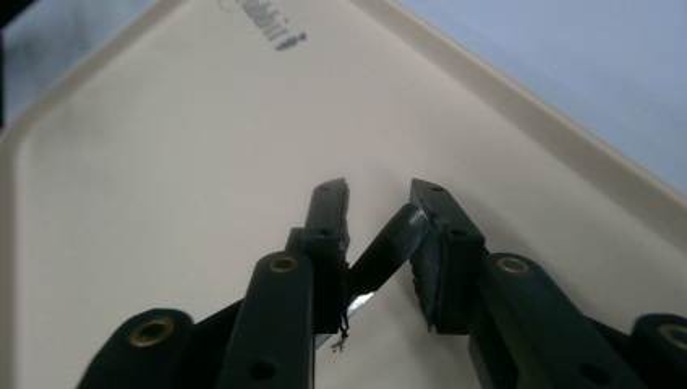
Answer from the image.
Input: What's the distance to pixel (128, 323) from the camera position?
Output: 59 mm
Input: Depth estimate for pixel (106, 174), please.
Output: 218 mm
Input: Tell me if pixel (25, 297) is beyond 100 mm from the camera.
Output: Yes
